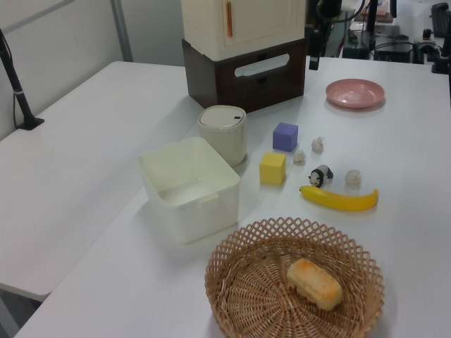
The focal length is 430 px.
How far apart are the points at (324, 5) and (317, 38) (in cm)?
7.0
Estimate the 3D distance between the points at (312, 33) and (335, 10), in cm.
7.0
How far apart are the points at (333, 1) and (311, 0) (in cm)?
4.7
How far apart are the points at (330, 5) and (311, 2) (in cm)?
4.5
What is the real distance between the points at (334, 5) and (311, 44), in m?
0.093
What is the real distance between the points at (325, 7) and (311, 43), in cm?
7.9
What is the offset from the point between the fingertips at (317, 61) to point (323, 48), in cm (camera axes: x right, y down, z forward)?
1.7, -3.5, 1.4
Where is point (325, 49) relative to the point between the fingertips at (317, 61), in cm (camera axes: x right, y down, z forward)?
2.2, -3.3, 1.3
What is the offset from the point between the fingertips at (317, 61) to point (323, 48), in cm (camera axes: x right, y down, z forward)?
1.8, -3.6, 1.2
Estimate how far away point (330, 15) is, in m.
0.945
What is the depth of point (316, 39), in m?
0.953
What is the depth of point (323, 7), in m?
0.935
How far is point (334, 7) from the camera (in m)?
0.936
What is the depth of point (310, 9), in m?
0.956
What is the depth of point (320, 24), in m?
0.959
